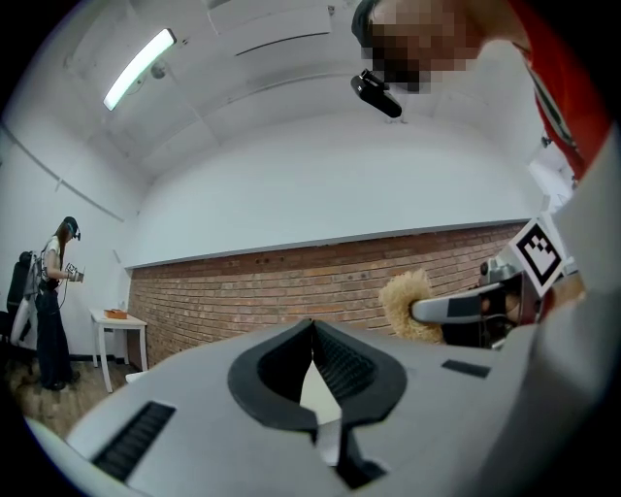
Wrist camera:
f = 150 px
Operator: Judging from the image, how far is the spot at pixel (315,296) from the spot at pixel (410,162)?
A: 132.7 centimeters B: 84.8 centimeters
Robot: A
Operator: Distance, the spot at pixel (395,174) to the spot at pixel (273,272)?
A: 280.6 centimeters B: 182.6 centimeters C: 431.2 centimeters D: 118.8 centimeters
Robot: D
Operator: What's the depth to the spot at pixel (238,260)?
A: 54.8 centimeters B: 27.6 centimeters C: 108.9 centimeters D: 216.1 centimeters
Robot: C
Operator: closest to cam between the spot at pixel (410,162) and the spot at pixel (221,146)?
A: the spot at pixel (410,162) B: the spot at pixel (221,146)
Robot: A
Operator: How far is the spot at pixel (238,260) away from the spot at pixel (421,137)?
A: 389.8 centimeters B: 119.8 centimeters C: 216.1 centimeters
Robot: C
